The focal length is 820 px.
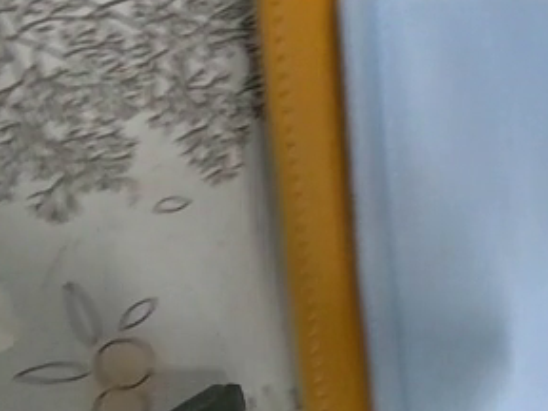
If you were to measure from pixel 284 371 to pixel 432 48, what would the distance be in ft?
0.219

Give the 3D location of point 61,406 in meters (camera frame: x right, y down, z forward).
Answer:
(-0.035, 0.034, 0.142)

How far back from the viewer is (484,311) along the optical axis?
16.2cm

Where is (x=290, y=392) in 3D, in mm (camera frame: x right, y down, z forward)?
(3, 36, 157)

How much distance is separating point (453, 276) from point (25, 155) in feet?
0.260

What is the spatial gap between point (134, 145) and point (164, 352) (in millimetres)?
36

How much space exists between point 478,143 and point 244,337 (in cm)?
5.8

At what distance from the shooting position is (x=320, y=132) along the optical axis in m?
0.149

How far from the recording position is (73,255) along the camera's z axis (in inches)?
5.56

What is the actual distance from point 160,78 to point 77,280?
36 mm

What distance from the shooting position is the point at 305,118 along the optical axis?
0.148 m

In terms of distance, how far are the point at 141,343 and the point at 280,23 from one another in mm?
60

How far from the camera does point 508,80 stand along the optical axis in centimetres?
15.9

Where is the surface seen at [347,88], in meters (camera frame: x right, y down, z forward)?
(0.014, -0.021, 0.149)

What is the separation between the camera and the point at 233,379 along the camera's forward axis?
0.502 feet

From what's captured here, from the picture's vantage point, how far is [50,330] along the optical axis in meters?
0.141

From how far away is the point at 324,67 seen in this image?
0.487 ft

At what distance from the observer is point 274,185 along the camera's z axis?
0.502 feet
